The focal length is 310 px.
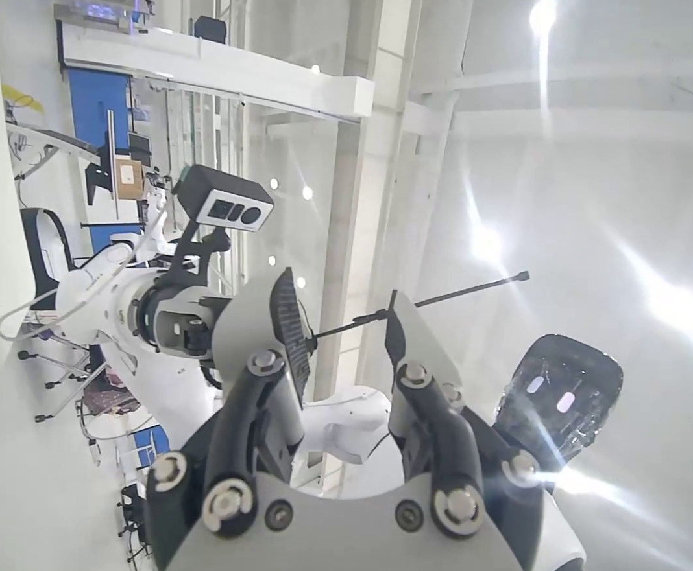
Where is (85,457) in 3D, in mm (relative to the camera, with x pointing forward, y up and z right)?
(3013, -1815, -2751)

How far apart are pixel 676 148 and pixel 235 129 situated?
17.313 feet

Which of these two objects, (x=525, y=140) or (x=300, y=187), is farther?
(x=300, y=187)

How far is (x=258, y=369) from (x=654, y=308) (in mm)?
2940

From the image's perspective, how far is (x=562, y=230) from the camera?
8.484 ft

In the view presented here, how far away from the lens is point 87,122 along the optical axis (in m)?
3.380

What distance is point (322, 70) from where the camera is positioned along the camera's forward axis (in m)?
4.155

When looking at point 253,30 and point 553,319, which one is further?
point 253,30

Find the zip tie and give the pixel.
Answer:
(463,290)

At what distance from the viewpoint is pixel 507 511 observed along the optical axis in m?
0.060

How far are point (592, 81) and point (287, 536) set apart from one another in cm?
335.2

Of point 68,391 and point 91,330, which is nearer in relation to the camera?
point 91,330

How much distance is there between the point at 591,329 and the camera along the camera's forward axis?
2404 millimetres

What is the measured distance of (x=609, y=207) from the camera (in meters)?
2.290

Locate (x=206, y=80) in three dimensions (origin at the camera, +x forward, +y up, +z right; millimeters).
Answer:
(3351, 2237, -1534)

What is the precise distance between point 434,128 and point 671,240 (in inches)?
98.21

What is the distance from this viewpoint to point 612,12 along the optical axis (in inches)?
82.24

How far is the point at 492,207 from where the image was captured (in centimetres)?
311.1
